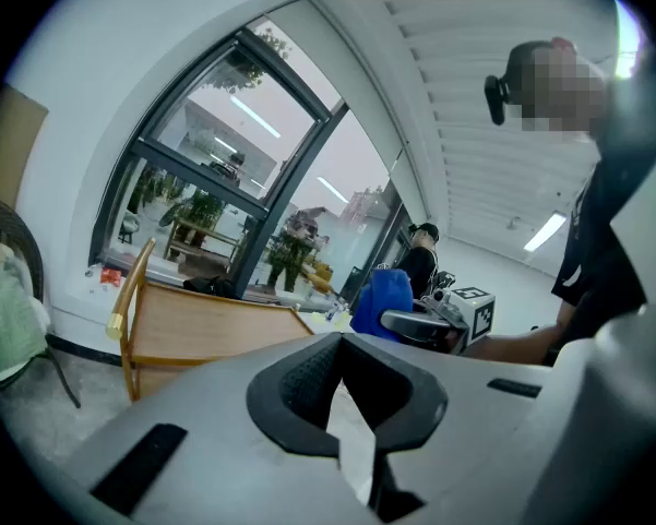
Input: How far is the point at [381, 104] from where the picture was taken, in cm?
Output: Roughly 112.3 cm.
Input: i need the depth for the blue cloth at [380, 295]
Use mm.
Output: Roughly 209 mm.
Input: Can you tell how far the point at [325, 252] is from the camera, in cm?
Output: Roughly 172.2 cm.
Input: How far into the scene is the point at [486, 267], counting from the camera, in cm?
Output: Roughly 261.9 cm.
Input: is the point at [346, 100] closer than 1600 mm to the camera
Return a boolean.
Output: True
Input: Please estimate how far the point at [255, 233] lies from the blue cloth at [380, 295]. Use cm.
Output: Roughly 103.3 cm.
